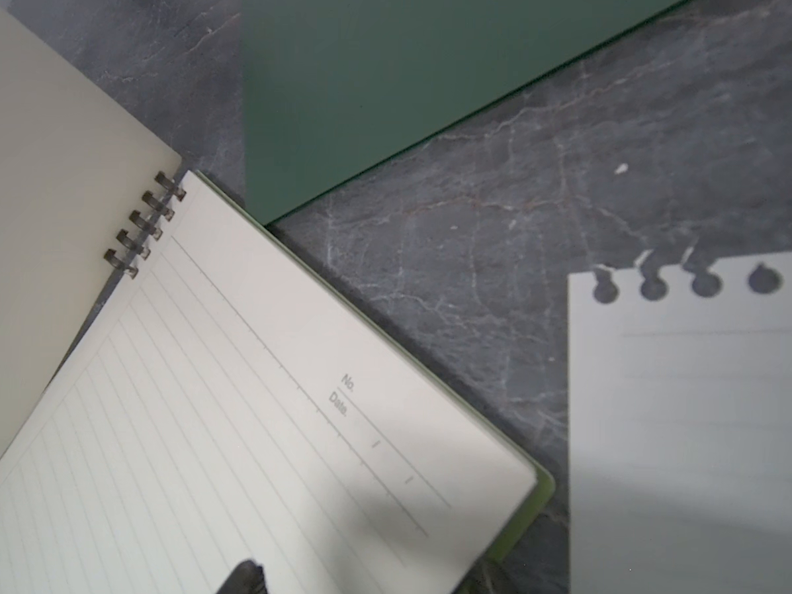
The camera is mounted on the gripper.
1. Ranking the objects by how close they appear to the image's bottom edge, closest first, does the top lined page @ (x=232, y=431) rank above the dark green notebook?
yes
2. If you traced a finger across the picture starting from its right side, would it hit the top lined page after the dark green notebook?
yes
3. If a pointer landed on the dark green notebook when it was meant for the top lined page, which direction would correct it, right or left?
left
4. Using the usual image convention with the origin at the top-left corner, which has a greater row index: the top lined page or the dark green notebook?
the top lined page
